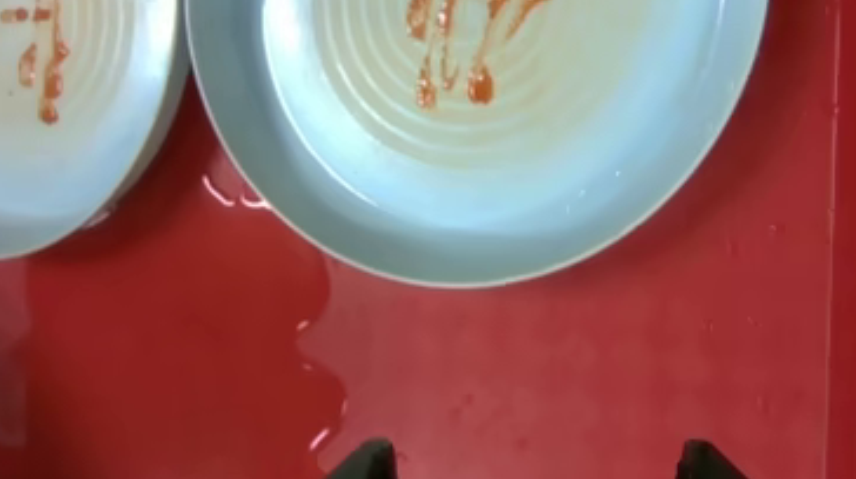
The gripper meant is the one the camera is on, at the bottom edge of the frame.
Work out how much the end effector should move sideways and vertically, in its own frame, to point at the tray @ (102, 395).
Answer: 170 mm to the left, 123 mm down
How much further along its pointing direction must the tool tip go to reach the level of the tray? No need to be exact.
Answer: about 163 mm
